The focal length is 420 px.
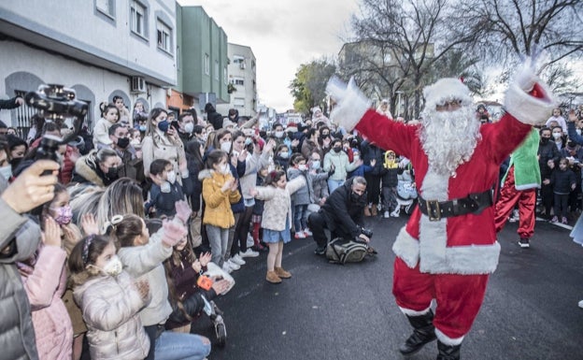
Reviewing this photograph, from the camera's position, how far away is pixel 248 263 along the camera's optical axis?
6.01 meters

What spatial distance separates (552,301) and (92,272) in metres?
4.60

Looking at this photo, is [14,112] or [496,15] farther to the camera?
[496,15]

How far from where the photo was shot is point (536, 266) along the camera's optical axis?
571cm

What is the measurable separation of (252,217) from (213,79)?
20.4 metres

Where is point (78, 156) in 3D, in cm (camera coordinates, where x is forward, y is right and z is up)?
(500, -256, 28)

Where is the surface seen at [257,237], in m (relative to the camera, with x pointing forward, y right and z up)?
(6.73, -0.55, -0.93)

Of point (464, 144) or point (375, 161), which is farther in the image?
point (375, 161)

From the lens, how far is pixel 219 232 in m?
5.08

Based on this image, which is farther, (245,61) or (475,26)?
(245,61)

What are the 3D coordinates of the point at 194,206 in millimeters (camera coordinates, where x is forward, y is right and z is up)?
(5617, -1300, -352)

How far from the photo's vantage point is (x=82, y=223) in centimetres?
286

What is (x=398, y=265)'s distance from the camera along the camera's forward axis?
10.7 feet

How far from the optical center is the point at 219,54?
2714 cm

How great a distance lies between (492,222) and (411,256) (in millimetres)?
643

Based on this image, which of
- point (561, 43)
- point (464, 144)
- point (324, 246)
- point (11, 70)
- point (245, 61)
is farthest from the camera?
point (245, 61)

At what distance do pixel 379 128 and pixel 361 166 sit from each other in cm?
589

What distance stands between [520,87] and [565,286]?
341 cm

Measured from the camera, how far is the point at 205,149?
6438mm

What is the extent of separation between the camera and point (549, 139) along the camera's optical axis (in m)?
9.14

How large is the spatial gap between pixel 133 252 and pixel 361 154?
742cm

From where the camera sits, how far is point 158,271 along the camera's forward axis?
9.49 feet

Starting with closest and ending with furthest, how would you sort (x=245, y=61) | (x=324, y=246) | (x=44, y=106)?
1. (x=44, y=106)
2. (x=324, y=246)
3. (x=245, y=61)
